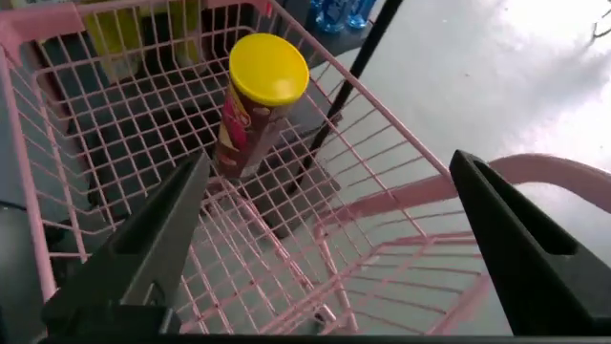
Input: what is distance of the yellow lid at (269, 70) to the camera
I need it in centimetres.
Output: 27.2 cm.
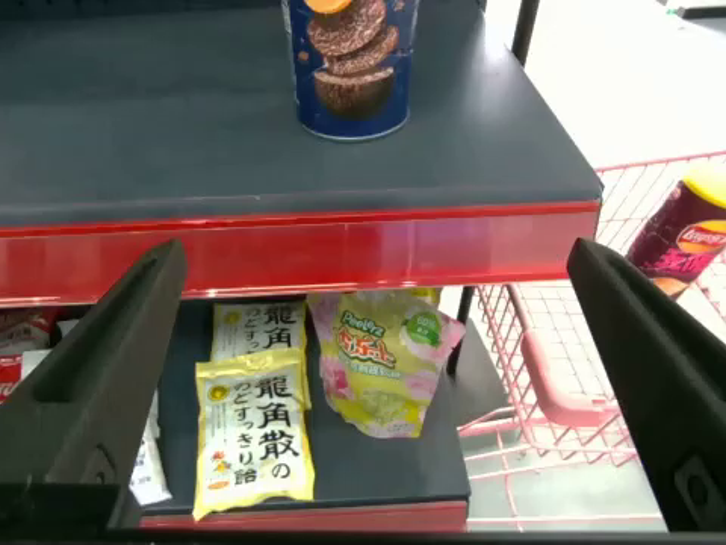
Input: what is distance of point (220, 339) to the camera
I need it in centimetres.
Output: 64.5 cm.
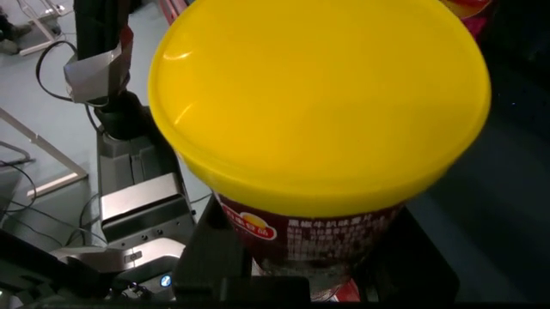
Input: what is distance of point (165, 196) to the camera
I need it in centimetres.
Output: 53.9 cm.
